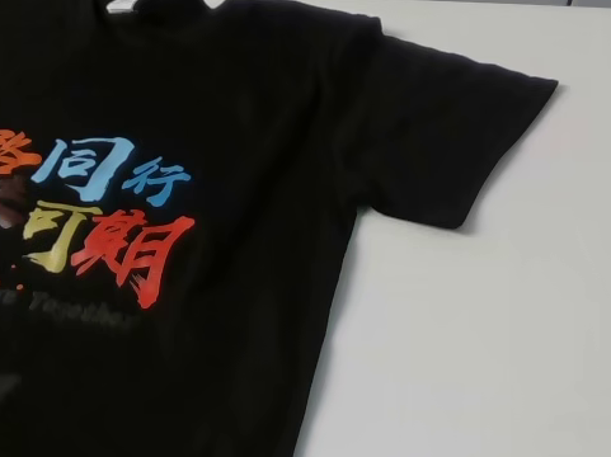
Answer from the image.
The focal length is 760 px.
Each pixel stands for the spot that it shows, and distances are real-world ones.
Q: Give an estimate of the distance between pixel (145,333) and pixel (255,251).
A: 82 millimetres
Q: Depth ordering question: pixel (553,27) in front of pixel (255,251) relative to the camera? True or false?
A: false
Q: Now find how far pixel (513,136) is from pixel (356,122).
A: 108 millimetres
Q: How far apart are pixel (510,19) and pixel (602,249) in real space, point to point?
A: 231 millimetres
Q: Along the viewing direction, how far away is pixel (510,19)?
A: 604 millimetres
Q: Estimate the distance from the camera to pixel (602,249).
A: 456 millimetres
